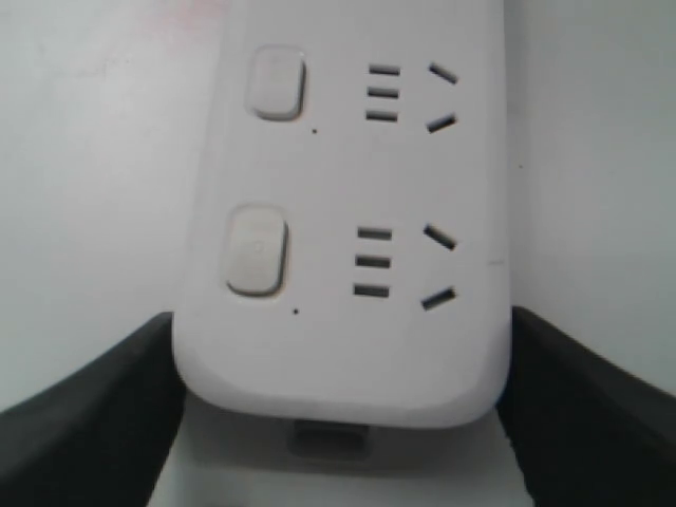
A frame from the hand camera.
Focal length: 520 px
**which one closer to camera, the surface at (71,423) or the surface at (26,369)?**
surface at (71,423)

**which one closer to camera, the surface at (218,30) or the surface at (51,405)?**
surface at (51,405)

**which one closer to camera, the surface at (639,393) or the surface at (474,142)?**
surface at (639,393)

**How far does the camera sit from the surface at (443,149), in cm? Just the number.**
11.0

**Between the surface at (71,423) and the surface at (51,405), how far is it, in cm? Just the number.**
0.6

